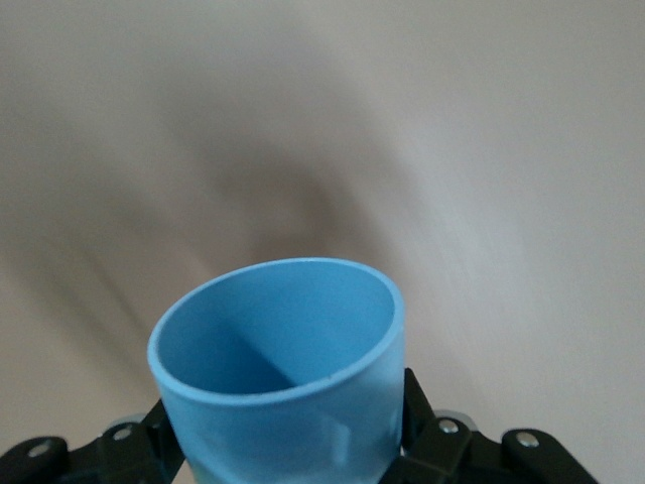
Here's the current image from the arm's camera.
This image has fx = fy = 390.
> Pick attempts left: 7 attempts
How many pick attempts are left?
7 attempts
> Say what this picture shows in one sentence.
A blue cup sits between the black jaws of a gripper, in front of a plain pale surface with soft shadows on it.
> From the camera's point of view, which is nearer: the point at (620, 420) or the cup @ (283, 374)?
the cup @ (283, 374)
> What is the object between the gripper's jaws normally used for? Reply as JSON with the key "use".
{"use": "holding drinks"}
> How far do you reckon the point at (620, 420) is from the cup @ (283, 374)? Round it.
approx. 9 inches
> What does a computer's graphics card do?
It produces the images that are shown on the screen.
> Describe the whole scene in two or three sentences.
A light blue cup with an open top is at the bottom of the view, with black gripper parts on both sides of it. Silver screws can be seen on the gripper. Behind it is a plain, pale grey-beige surface with blurry shadows.
